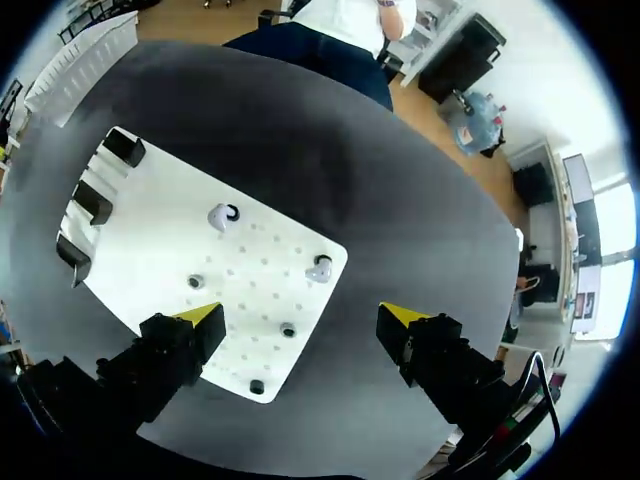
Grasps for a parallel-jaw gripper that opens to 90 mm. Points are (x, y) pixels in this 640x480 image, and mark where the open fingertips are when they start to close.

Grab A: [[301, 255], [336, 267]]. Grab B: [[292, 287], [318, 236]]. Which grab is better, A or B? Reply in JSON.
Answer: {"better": "A", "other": "slips"}

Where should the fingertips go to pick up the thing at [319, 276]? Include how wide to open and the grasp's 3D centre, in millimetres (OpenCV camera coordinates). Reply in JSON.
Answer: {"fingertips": [[289, 246], [348, 290]], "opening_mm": 60, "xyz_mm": [9, 29, 166]}

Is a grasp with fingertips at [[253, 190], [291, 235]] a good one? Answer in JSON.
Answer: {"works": false, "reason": "misses"}

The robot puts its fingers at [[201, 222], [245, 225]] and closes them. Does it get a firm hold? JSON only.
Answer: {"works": true}

